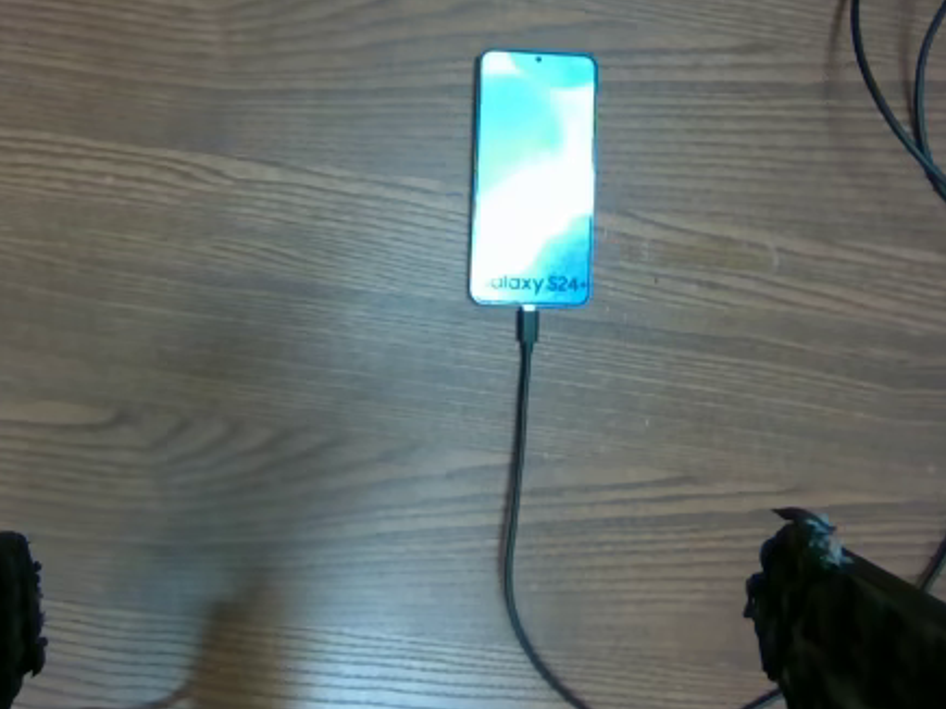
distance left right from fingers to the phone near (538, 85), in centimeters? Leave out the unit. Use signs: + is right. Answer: +9.9
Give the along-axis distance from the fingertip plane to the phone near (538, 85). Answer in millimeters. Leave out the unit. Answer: 387
